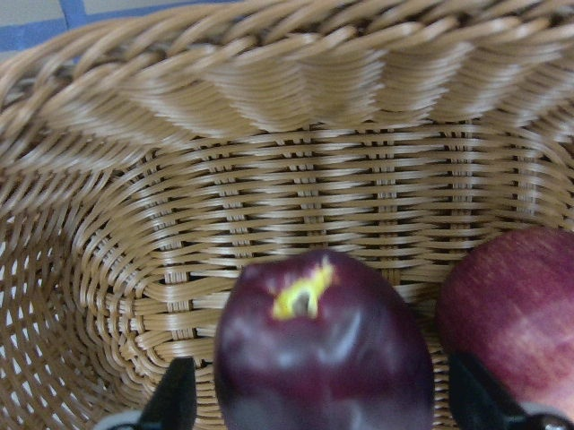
Query: Looking at this frame, how far are the fingertips from the dark maroon apple @ (323, 358), in cm? Don't use digits.
Result: three centimetres
